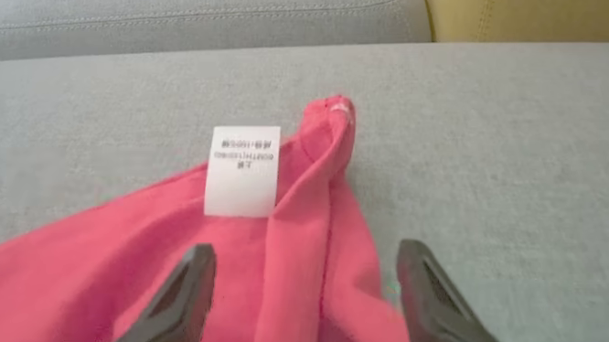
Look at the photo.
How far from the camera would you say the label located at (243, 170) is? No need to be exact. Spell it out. one hundred sixty-two millimetres
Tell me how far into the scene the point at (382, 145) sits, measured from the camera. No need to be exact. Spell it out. two hundred thirty-one millimetres
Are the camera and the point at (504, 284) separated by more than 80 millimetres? yes
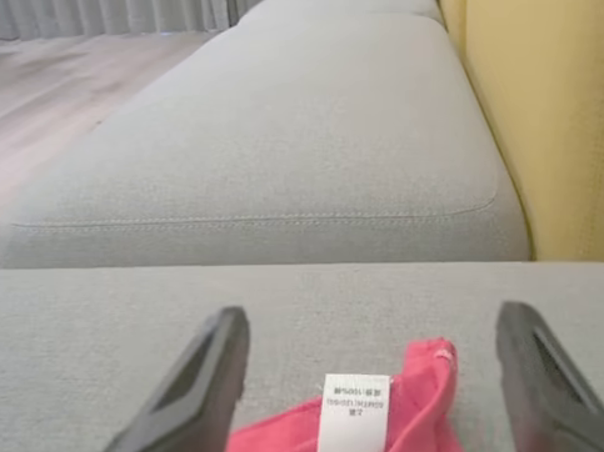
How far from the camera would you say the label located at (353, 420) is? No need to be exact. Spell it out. two hundred twenty-four millimetres
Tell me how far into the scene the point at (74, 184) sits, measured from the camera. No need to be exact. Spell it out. six hundred eighty-one millimetres
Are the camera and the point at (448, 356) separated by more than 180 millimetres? yes
